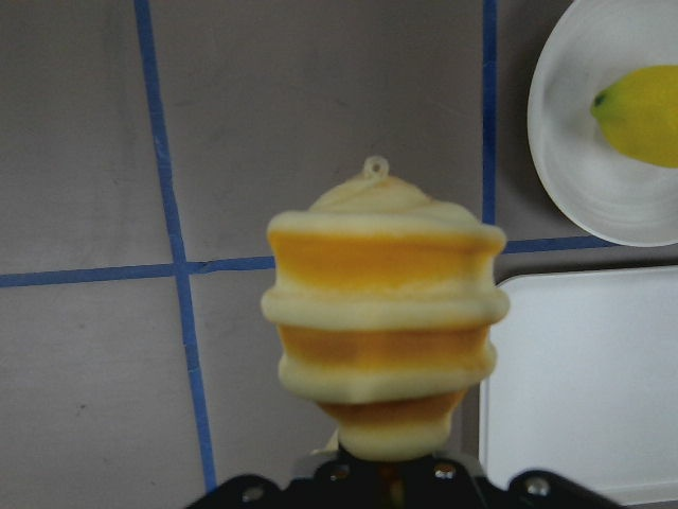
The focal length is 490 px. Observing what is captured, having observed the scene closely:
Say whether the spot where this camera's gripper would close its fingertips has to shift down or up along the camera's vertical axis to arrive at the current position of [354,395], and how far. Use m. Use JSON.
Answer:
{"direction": "up", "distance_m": 0.027}

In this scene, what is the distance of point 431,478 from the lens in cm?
11.1

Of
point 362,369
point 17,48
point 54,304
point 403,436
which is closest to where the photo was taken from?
point 362,369

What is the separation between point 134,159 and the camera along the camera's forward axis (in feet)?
1.15

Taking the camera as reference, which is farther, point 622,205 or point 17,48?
point 622,205

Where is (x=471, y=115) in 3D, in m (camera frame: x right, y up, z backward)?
(0.095, 0.101, -0.357)

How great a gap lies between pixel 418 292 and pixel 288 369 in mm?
35

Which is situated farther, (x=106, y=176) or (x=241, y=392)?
(x=241, y=392)

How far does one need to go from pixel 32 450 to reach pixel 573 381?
452 millimetres

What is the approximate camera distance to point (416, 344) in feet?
0.36

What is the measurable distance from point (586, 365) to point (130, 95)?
1.342 ft

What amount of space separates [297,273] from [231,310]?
0.28 meters

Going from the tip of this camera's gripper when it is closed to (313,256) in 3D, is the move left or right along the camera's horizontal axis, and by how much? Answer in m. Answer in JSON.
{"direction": "left", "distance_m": 0.018}

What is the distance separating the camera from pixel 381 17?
337mm

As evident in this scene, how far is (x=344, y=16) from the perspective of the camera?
1.099ft

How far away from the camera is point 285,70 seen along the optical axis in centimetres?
34.1

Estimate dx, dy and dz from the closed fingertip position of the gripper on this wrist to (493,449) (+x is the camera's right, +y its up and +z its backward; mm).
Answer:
(119, -110, -264)

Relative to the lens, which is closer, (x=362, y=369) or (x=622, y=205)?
(x=362, y=369)

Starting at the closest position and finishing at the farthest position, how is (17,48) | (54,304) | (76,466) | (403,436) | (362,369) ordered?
(362,369), (403,436), (17,48), (54,304), (76,466)

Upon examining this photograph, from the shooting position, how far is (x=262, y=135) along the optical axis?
1.151 feet

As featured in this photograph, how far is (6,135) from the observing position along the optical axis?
34.0 centimetres

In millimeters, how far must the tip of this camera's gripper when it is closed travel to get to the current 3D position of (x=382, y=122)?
247

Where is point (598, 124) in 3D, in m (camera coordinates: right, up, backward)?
(0.187, 0.095, -0.359)

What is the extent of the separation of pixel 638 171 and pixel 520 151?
0.298ft

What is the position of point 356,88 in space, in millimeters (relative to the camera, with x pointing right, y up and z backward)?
(11, 117, -347)

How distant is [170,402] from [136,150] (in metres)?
0.20

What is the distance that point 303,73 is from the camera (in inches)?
13.48
